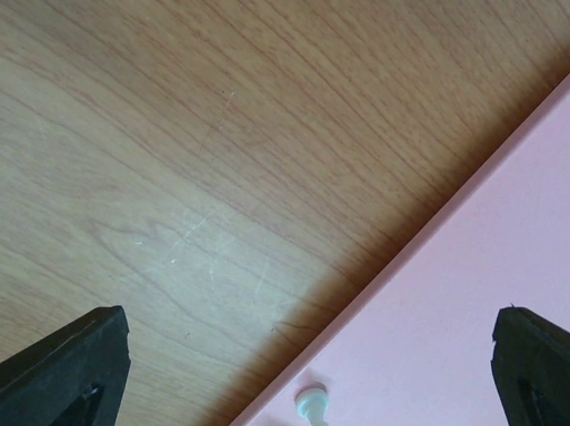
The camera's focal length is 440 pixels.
1. Checking alignment with the pink tray at x=555, y=231: does the arm go left or right?
right
2. What's the approach distance from the fingertips to the pink tray at x=555, y=231 in m? Digits only.
0.100
